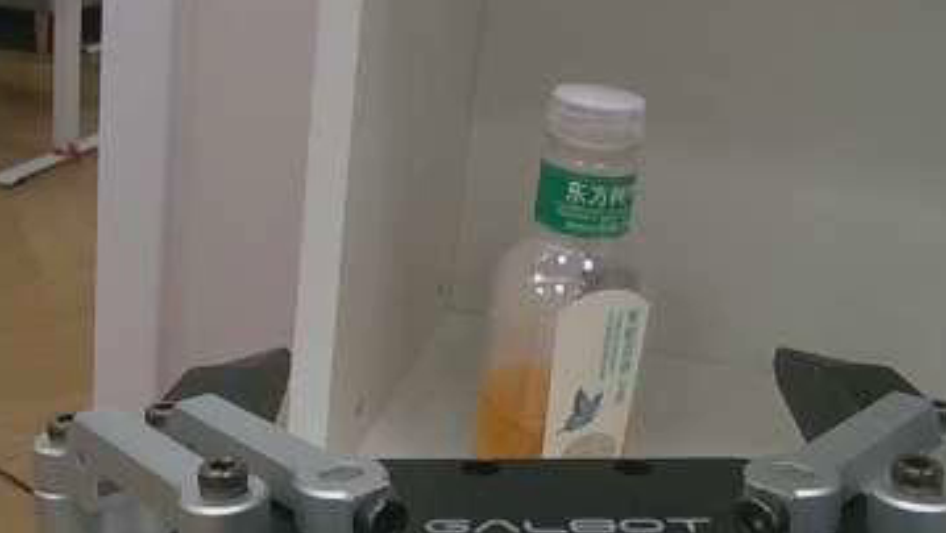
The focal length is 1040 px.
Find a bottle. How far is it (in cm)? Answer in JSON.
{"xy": [567, 307], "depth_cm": 42.4}
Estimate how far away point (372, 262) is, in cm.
48.7
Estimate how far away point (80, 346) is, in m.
2.057
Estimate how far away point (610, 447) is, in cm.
45.0
